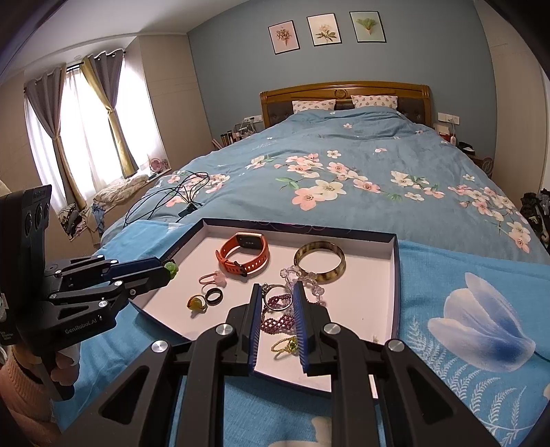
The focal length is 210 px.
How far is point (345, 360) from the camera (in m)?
0.057
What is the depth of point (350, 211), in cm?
44.7
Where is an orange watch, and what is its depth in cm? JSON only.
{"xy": [254, 241], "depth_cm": 28.4}
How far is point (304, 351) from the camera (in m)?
0.070
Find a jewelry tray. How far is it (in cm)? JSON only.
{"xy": [361, 300], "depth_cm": 19.8}
